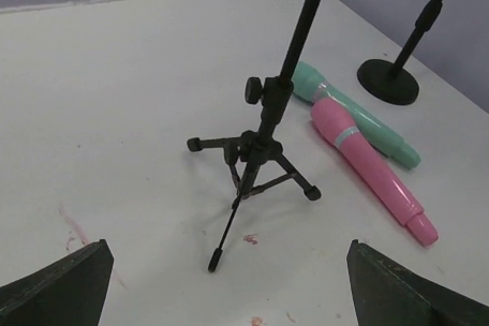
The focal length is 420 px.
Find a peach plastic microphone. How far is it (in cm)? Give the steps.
Location: (332, 120)
Endpoints: (317, 102), (431, 244)
Size in the image = √((431 - 317)² + (244 - 102)²) = 182 px
Real size ≈ 23.7 cm
Distance = focal length × real size / size in the image = 420 × 23.7 / 182 = 54.7 cm
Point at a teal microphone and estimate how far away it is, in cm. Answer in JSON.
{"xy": [311, 86], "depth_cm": 60.4}
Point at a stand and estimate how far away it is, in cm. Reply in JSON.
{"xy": [385, 78], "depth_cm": 70.5}
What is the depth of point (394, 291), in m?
0.105
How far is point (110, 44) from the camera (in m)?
0.599
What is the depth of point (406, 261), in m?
0.484
